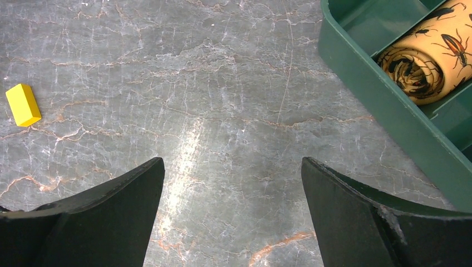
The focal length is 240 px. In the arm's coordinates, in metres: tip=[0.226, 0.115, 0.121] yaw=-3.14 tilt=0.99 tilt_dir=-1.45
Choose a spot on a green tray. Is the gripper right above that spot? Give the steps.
Green tray: at (364, 25)
Going straight down, the gripper lands at: (252, 159)
Error right in the picture ≈ 0.118 m
Error up in the picture ≈ 0.138 m
Picture right, in the arm's axes = (cos(yaw), sin(yaw)) = (cos(-3.14), sin(-3.14)) = (-1.000, -0.002)
Picture up, in the arm's axes = (-sin(yaw), cos(yaw)) = (0.002, -1.000)
Move = error right × picture right + error up × picture up = 0.118 × (-1.000, -0.002) + 0.138 × (0.002, -1.000) = (-0.118, -0.138) m
Target = tip + move = (0.226, 0.115) + (-0.118, -0.138) = (0.108, -0.023) m
Distance to move = √((-0.118)² + (-0.138)²) = 0.182 m
Lined up (within 0.02 m)? 0.182 ≥ 0.02, so no
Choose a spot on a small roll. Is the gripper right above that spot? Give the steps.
Small roll: at (425, 61)
Going straight down, the gripper lands at: (252, 159)
Error right in the picture ≈ 0.134 m
Error up in the picture ≈ 0.072 m
Picture right, in the arm's axes = (cos(yaw), sin(yaw)) = (cos(-3.14), sin(-3.14)) = (-1.000, -0.002)
Picture up, in the arm's axes = (-sin(yaw), cos(yaw)) = (0.002, -1.000)
Move = error right × picture right + error up × picture up = 0.134 × (-1.000, -0.002) + 0.072 × (0.002, -1.000) = (-0.134, -0.072) m
Target = tip + move = (0.226, 0.115) + (-0.134, -0.072) = (0.092, 0.043) m
Distance to move = √((-0.134)² + (-0.072)²) = 0.152 m
Lined up (within 0.02 m)? 0.152 ≥ 0.02, so no
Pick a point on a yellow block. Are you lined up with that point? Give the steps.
Yellow block: at (20, 97)
Going straight down, the gripper lands at: (252, 159)
Error right in the picture ≈ -0.294 m
Error up in the picture ≈ 0.076 m
Picture right, in the arm's axes = (cos(yaw), sin(yaw)) = (cos(-3.14), sin(-3.14)) = (-1.000, -0.002)
Picture up, in the arm's axes = (-sin(yaw), cos(yaw)) = (0.002, -1.000)
Move = error right × picture right + error up × picture up = -0.294 × (-1.000, -0.002) + 0.076 × (0.002, -1.000) = (0.294, -0.075) m
Target = tip + move = (0.226, 0.115) + (0.294, -0.075) = (0.520, 0.040) m
Distance to move = √(0.294² + (-0.075)²) = 0.303 m
Lined up (within 0.02 m)? 0.303 ≥ 0.02, so no
